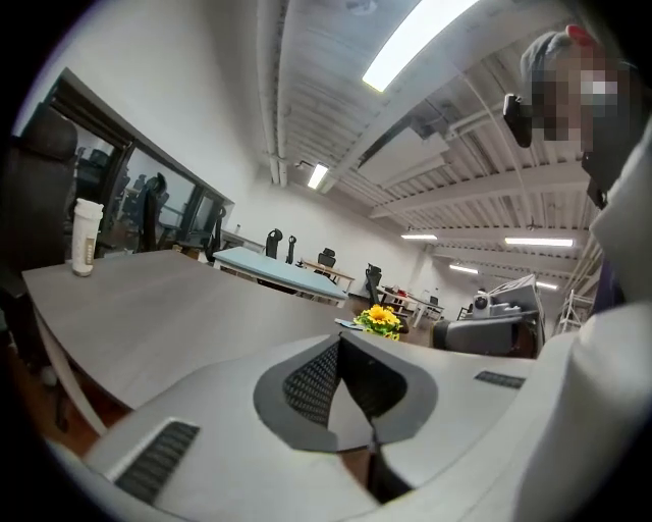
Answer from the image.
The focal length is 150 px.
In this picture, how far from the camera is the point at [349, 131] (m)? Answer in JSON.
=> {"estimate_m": 1.95}
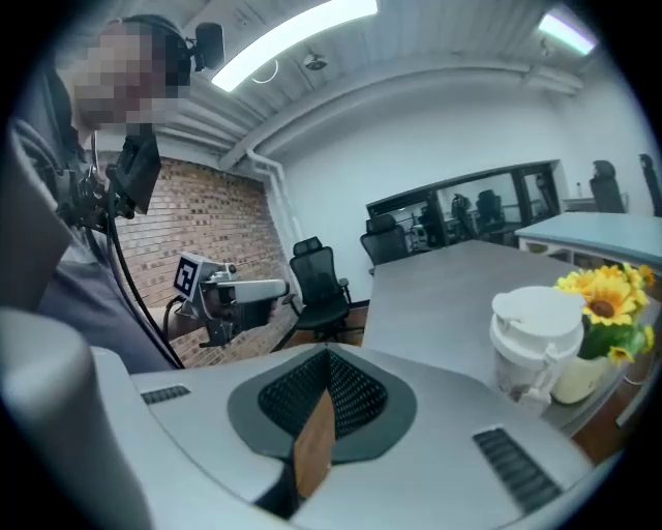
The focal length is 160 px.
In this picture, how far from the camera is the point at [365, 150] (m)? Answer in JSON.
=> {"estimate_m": 1.67}
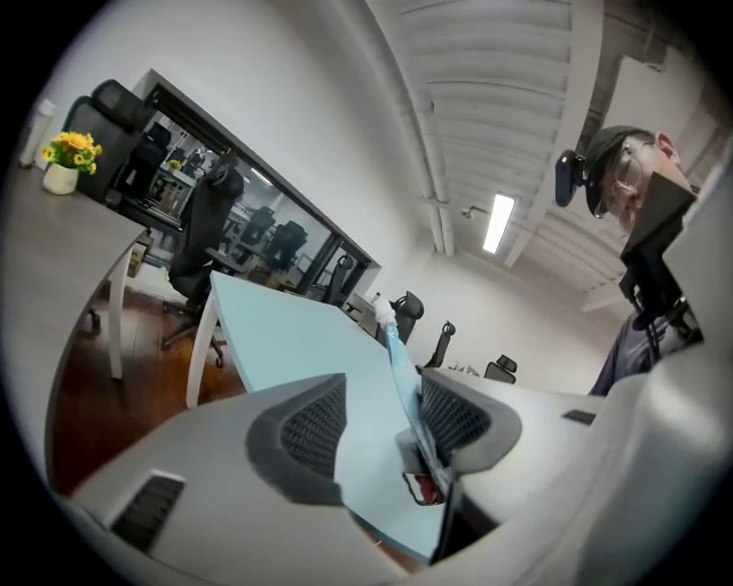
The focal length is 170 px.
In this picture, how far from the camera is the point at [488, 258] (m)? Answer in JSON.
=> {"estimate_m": 2.95}
